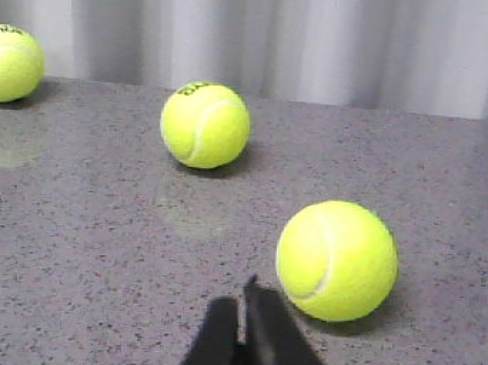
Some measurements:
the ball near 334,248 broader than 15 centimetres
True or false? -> false
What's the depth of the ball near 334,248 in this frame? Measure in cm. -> approximately 37.0 centimetres
